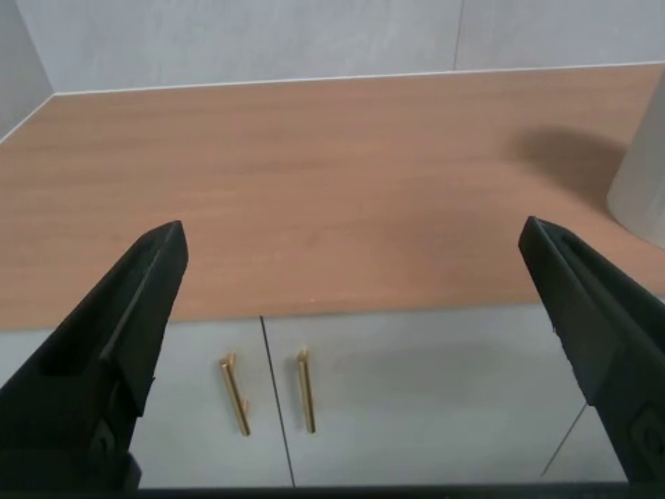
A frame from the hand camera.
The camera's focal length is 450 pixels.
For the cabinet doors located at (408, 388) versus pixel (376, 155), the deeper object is pixel (376, 155).
